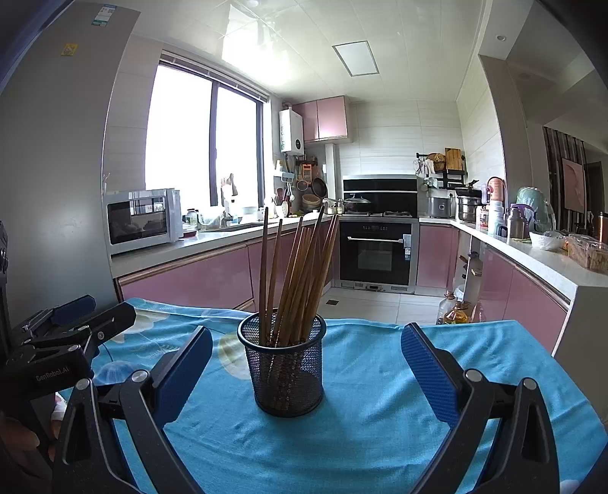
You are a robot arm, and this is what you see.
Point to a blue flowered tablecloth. <379, 399>
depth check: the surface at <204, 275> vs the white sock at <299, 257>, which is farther I can't spot any white sock.
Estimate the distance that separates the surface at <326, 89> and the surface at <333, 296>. Roughly 2.35 m.
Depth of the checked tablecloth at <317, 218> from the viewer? I can't tell, because I don't see any checked tablecloth.
